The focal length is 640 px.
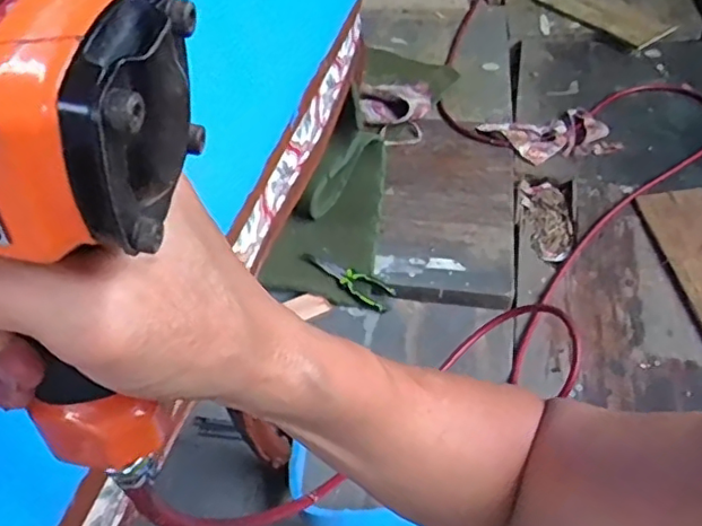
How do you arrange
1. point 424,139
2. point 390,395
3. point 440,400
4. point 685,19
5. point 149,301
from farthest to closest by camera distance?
point 685,19 → point 424,139 → point 440,400 → point 390,395 → point 149,301

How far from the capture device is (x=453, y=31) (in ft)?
6.329

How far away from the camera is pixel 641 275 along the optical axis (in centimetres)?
126.4

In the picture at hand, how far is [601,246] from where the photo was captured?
4.357ft

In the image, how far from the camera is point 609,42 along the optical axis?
183.5cm

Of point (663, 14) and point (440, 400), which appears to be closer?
point (440, 400)

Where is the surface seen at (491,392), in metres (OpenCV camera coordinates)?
(0.075, 0.069, 0.338)

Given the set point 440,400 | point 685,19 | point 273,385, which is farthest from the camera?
point 685,19

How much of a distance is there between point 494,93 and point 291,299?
84.5 centimetres

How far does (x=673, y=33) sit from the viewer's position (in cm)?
183.6

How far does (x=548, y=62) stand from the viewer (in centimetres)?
179.4

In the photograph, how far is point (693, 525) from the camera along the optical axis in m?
0.242

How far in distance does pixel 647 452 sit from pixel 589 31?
183.7 cm

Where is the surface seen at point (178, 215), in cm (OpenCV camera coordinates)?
(-5.1, -1.4, 19.2)

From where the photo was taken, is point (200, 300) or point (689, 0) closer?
point (200, 300)

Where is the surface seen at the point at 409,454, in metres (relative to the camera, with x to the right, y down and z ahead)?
(0.026, 0.086, 0.285)

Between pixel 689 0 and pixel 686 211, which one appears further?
pixel 689 0

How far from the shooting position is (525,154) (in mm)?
1520

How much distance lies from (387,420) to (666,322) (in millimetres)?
1098

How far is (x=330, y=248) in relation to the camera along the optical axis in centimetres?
128.5

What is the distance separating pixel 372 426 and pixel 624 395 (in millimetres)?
975

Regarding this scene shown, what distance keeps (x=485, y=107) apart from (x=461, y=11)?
51.9 cm

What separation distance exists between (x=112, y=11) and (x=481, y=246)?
4.044ft
